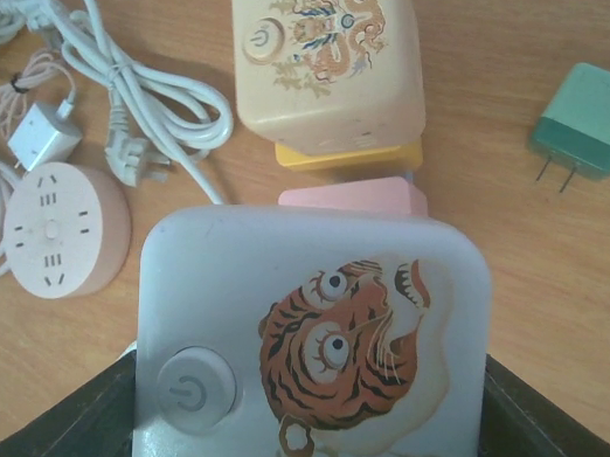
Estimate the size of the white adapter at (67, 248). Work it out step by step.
Real size: about 9.5 cm
Edges: (67, 164), (67, 296)
Size in pixels = 296 - 164 = 132 px
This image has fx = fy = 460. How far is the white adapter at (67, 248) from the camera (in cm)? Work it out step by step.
Depth = focal length * real size / size in pixels = 460 * 9.5 / 132 = 33.1 cm
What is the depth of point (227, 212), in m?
0.076
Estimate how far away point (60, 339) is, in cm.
36.3
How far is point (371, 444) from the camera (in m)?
0.070
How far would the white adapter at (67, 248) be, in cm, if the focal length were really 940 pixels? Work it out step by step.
Depth = focal length * real size / size in pixels = 940 * 9.5 / 132 = 67.7 cm
